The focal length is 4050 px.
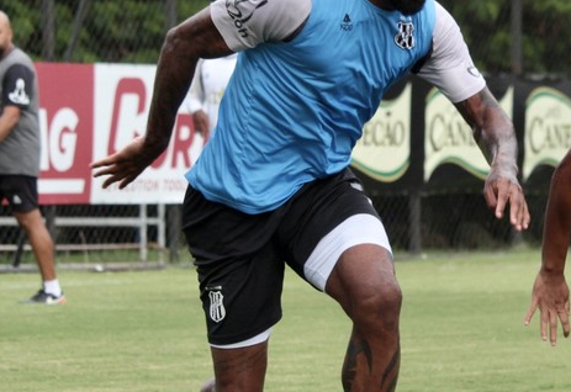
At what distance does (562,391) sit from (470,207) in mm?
29499

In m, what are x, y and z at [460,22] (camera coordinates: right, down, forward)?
(2.25, -2.23, 52.12)

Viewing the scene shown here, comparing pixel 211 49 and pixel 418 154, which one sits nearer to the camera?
pixel 211 49

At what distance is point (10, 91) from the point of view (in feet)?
98.7

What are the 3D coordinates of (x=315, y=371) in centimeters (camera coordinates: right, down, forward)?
(17, 98, 2266)

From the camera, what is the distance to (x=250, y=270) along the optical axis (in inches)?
542

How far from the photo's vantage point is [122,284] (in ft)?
119

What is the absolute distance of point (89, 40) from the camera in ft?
147

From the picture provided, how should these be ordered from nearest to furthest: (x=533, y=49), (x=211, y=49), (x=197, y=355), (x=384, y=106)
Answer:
(x=211, y=49) < (x=197, y=355) < (x=384, y=106) < (x=533, y=49)

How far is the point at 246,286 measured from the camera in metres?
13.7

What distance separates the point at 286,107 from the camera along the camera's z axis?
13.7 m

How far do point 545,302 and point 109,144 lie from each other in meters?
25.1

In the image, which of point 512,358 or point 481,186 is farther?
point 481,186

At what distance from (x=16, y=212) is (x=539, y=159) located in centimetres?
1736

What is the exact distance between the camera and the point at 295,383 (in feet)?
70.4

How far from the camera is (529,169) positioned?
153 feet

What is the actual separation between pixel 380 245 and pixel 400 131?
30.7 metres

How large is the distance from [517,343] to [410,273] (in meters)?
14.6

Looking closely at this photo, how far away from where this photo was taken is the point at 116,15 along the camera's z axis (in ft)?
147

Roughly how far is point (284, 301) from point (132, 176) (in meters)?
18.3

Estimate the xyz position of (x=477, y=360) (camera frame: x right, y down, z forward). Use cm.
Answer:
(114, 98, 2401)

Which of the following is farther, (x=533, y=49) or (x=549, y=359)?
(x=533, y=49)

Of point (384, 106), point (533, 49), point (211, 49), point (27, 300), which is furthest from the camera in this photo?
point (533, 49)
